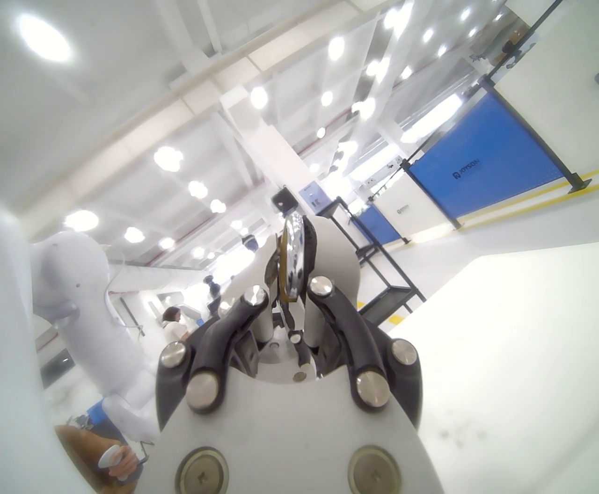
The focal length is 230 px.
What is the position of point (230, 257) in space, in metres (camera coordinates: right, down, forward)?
(-1.884, 0.566, 6.219)

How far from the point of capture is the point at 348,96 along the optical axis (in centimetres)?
496.4

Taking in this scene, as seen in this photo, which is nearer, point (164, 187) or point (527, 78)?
point (527, 78)

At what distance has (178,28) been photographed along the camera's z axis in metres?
2.51

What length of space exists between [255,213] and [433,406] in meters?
6.01

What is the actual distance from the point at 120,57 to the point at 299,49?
232.5 cm

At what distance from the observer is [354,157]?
236.90 inches

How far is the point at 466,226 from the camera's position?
2.75 m

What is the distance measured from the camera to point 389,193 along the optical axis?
3.65m

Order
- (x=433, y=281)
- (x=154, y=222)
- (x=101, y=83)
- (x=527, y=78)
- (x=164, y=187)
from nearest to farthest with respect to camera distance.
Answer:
(x=527, y=78) → (x=433, y=281) → (x=101, y=83) → (x=164, y=187) → (x=154, y=222)

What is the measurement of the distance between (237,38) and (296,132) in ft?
7.17

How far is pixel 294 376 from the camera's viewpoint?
0.19m

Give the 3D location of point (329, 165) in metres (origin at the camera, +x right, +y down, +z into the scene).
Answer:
(0.815, -1.920, 6.057)

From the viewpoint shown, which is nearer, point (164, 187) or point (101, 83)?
point (101, 83)

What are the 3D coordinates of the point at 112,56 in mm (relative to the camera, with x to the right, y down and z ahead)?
(-2174, -2092, 2374)

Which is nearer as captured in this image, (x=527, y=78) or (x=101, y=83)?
(x=527, y=78)

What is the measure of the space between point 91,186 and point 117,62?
165.6cm

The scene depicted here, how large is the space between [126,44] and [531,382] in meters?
3.93

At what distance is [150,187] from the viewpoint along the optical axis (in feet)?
13.04

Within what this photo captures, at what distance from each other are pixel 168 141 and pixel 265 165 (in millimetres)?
1571

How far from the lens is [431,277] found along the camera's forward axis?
7.579 feet

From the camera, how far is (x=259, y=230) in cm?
621.6

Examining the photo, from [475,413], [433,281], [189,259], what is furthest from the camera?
[189,259]
